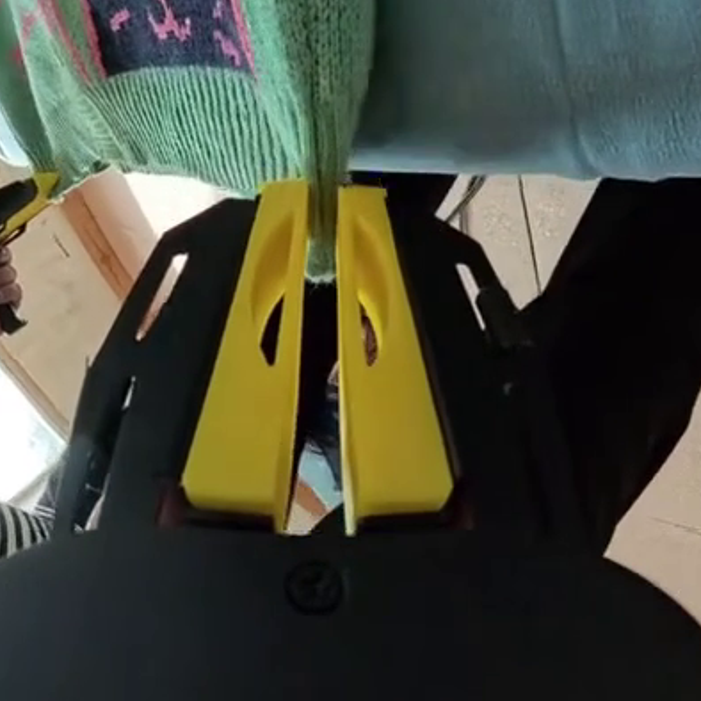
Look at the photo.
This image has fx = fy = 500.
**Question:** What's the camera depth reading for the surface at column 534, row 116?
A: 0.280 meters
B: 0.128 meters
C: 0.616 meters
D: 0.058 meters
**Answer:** B

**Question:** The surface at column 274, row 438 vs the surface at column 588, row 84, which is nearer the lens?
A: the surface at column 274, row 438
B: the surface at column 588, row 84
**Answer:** A

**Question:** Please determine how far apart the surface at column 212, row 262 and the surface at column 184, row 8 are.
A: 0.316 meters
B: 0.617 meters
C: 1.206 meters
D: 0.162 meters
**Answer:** D

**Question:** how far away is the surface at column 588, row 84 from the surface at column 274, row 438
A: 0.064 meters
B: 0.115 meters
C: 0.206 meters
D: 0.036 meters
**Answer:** B

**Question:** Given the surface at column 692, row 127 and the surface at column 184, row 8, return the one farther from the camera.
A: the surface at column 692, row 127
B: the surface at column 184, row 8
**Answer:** B

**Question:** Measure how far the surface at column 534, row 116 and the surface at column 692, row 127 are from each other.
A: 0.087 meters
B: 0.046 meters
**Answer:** B

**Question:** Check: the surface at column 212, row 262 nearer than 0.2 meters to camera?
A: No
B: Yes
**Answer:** B

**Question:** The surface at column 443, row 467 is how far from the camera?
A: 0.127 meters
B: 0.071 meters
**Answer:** B

